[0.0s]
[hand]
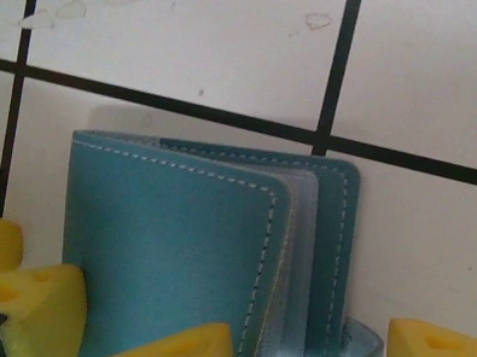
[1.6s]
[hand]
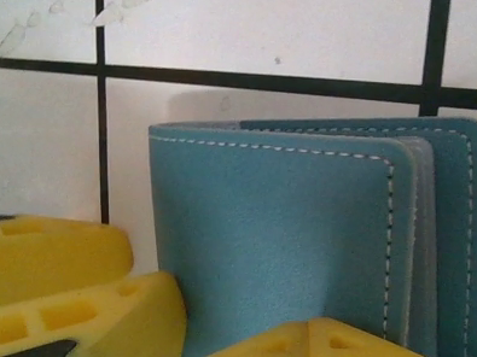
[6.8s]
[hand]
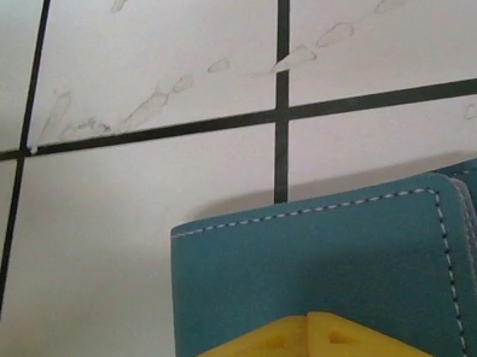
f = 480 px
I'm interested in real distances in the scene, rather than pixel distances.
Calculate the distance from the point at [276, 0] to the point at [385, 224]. 3.1 in
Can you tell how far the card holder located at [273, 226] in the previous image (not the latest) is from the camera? 3.8 in from the camera.
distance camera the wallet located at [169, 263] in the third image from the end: About 4.6 in from the camera.
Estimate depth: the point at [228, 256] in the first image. 4.2 in from the camera.
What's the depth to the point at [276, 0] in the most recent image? I'd say 5.4 in.
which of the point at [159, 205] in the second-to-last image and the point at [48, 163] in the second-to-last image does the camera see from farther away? I think the point at [48, 163] in the second-to-last image.
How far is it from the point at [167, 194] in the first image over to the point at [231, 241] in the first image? It's about 0.8 in.
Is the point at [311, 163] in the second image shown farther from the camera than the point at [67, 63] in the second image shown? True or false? false
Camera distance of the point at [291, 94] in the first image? Depth: 4.9 in.
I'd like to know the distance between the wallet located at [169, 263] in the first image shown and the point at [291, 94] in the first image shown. Around 2.1 in, point to point.
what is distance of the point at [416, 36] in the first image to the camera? Around 4.4 in.
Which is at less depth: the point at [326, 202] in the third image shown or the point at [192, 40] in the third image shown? the point at [326, 202] in the third image shown
